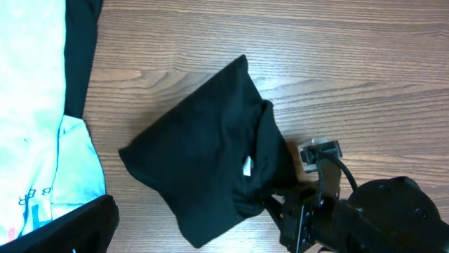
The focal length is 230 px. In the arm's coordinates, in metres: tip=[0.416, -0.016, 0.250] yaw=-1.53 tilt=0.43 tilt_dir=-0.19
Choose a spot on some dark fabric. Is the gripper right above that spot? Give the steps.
Dark fabric: pixel (184, 157)
Spot straight below the gripper: (207, 145)
Offset right in the image ~ -0.031 m
Offset up in the image ~ -0.017 m
Image right, in the arm's axes = (cos(yaw), sin(yaw)) = (cos(-1.53), sin(-1.53)) = (0.041, -0.999)
Image up, in the arm's axes = (-sin(yaw), cos(yaw)) = (0.999, 0.041)
Move = offset right * image right + offset up * image up = -0.031 * (0.041, -0.999) + (-0.017) * (0.999, 0.041) = (-0.018, 0.030) m
Goal = tip + move = (0.416, -0.016) + (-0.018, 0.030) = (0.398, 0.014) m
Length of the move = sqrt((-0.018)**2 + 0.030**2) = 0.035 m
Lined up (within 0.02 m)? 0.035 >= 0.02, so no
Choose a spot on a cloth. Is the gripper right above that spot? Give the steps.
Cloth: pixel (49, 158)
Spot straight below the gripper: (207, 145)
Offset right in the image ~ -0.211 m
Offset up in the image ~ -0.017 m
Image right, in the arm's axes = (cos(yaw), sin(yaw)) = (cos(-1.53), sin(-1.53)) = (0.041, -0.999)
Image up, in the arm's axes = (-sin(yaw), cos(yaw)) = (0.999, 0.041)
Move = offset right * image right + offset up * image up = -0.211 * (0.041, -0.999) + (-0.017) * (0.999, 0.041) = (-0.026, 0.210) m
Goal = tip + move = (0.416, -0.016) + (-0.026, 0.210) = (0.390, 0.194) m
Length of the move = sqrt((-0.026)**2 + 0.210**2) = 0.212 m
Lined up (within 0.02 m)? 0.212 >= 0.02, so no
